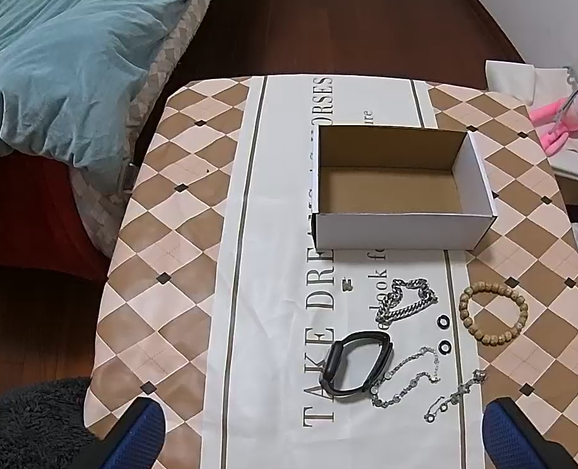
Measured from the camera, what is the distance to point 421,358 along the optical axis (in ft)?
1.126

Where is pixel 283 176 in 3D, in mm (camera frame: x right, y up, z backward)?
(-7, 70, -468)

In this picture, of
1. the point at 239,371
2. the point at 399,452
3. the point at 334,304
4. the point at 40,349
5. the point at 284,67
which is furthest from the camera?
the point at 284,67

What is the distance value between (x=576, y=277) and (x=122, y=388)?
52.4 centimetres

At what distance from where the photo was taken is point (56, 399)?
0.327m

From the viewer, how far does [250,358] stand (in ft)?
1.168

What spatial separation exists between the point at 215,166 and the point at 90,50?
0.267 metres

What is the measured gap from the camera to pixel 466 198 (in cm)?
40.8

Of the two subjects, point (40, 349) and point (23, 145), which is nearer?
point (23, 145)

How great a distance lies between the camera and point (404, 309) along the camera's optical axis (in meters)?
0.367

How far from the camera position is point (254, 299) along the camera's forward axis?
0.388 m

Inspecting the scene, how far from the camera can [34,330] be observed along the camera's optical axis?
0.858 metres

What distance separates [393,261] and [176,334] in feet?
0.778

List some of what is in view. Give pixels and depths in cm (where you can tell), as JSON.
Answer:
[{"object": "table", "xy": [167, 262], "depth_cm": 41.8}, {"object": "chunky silver chain", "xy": [405, 296]}, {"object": "wooden bead bracelet", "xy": [494, 313]}, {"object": "black band", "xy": [355, 363]}, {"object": "open white cardboard box", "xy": [403, 187], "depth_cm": 44.5}, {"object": "blue duvet", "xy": [1, 72]}]

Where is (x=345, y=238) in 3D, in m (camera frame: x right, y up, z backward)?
(0.057, -0.004, -0.390)

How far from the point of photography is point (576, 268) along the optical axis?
37.4 centimetres

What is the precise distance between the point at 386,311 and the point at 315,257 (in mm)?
94

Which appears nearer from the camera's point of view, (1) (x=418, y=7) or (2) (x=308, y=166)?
(2) (x=308, y=166)
